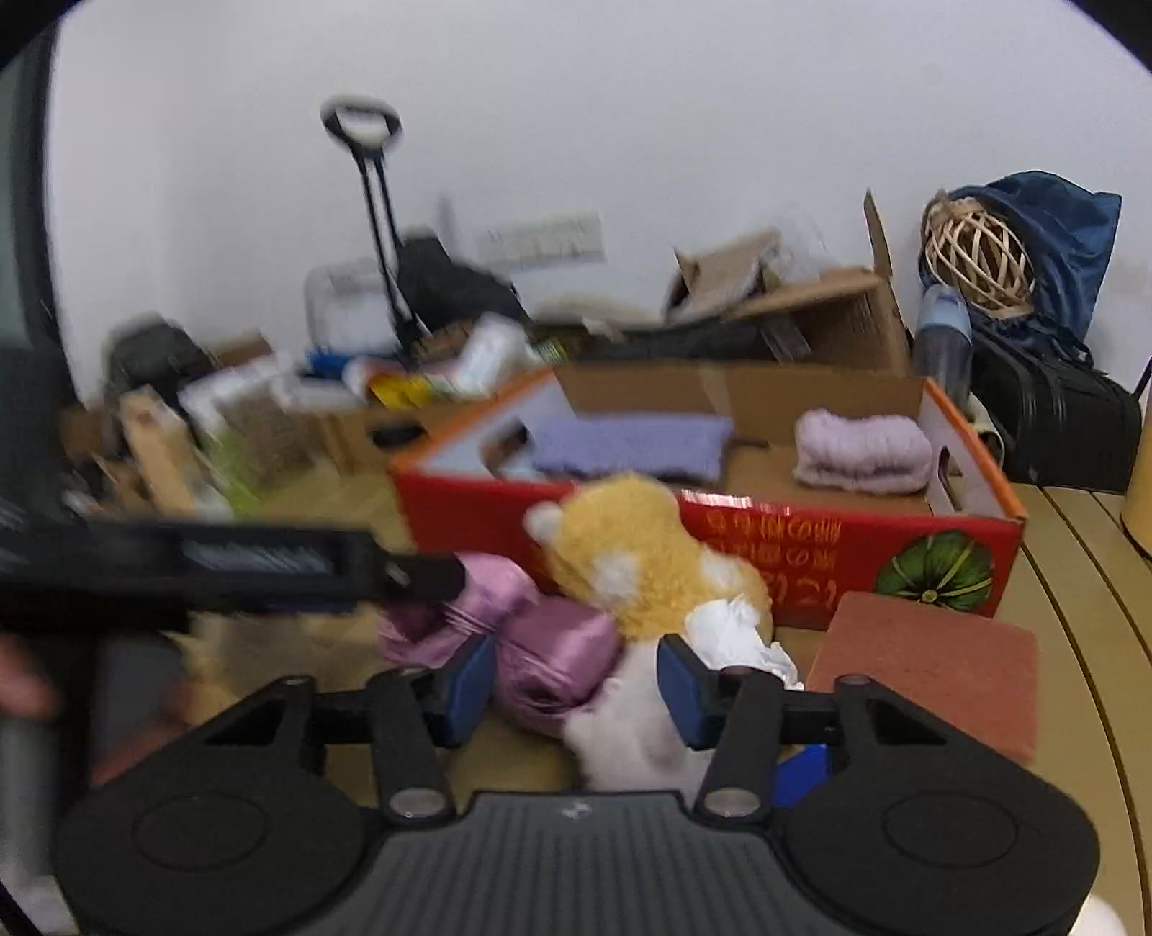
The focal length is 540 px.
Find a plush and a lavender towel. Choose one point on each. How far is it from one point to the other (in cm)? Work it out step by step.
Plush: pixel (621, 554), depth ≈ 19.1 cm
Lavender towel: pixel (649, 443), depth ≈ 38.3 cm
Difference in the image plane ≈ 7.6 cm
Depth difference = 38.3 - 19.1 = 19.2 cm
Total distance = √(difference in the image plane² + depth difference²) = √(7.6² + 19.2²) = 20.6 cm
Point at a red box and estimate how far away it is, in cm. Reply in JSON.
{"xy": [945, 544], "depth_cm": 18.6}
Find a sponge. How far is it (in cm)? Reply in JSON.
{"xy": [965, 667], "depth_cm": 15.9}
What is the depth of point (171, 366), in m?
1.124
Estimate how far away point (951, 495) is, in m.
0.271
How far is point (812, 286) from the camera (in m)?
0.474
